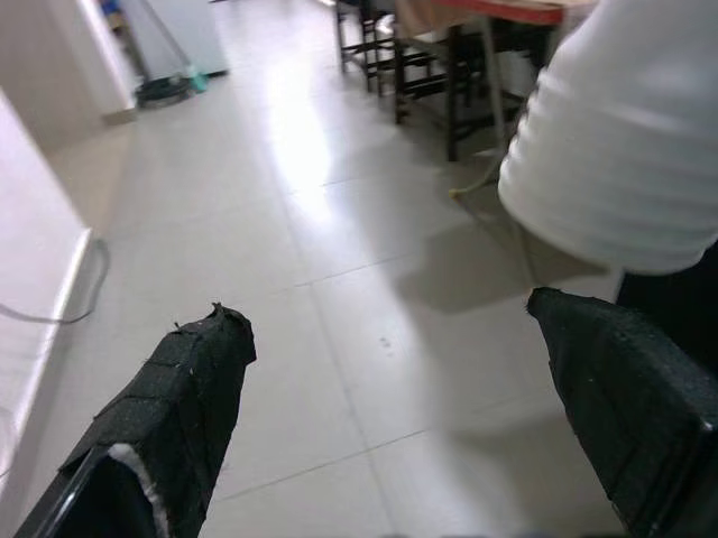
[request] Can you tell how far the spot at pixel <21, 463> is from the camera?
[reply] 889 mm.
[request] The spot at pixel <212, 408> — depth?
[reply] 79 mm.
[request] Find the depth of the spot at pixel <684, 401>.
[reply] 61 mm.
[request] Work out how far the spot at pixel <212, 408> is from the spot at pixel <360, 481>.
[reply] 845 mm.
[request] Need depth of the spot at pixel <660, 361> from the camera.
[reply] 67 mm.
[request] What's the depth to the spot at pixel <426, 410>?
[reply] 921 mm.
